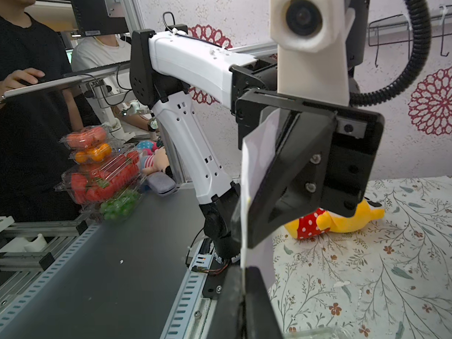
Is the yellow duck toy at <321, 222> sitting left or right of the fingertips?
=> Right.
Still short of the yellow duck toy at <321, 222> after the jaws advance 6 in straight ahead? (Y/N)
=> Y.
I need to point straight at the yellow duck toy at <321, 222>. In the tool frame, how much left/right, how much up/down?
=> 6.0 in right, 10.5 in down.
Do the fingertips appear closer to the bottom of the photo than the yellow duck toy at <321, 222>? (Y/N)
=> Y.
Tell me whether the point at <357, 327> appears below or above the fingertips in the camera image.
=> Below.
